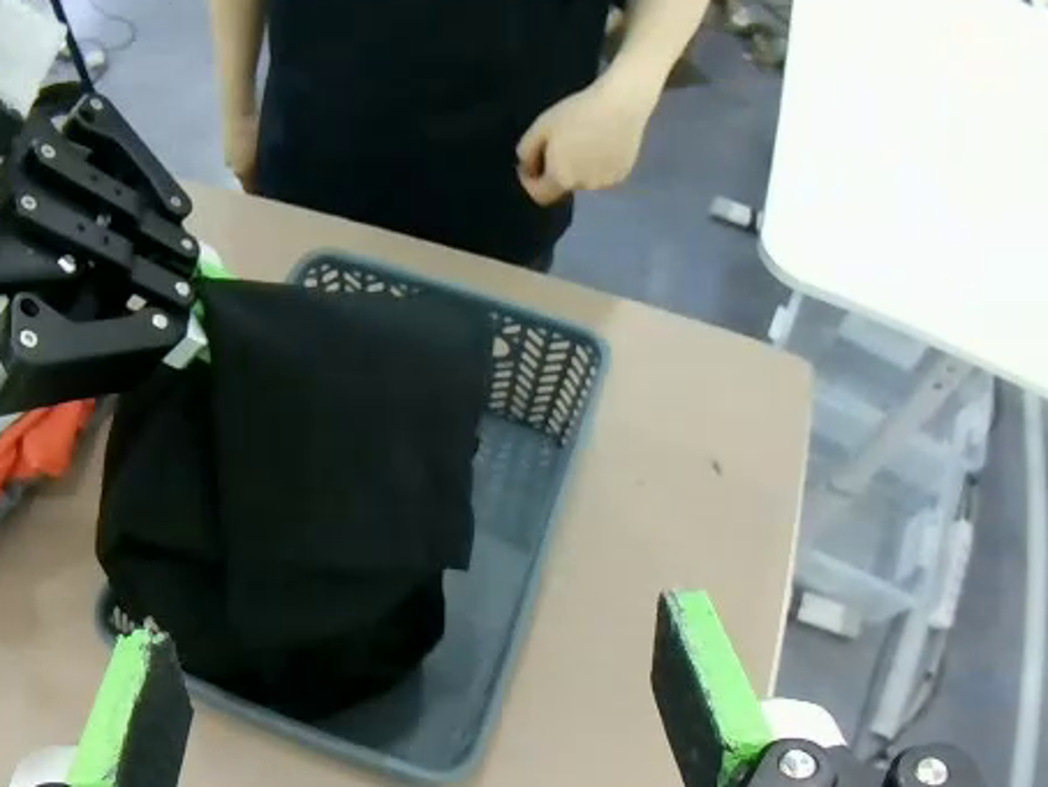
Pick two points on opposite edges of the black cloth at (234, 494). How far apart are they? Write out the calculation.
Actual size ≈ 13.8 cm
Opposite edges: (105, 482), (473, 518)
Apparent size = √((473 − 105)² + (518 − 482)²) = 370 px
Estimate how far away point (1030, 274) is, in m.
0.822
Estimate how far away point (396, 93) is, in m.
0.724
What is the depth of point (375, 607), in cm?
31.9
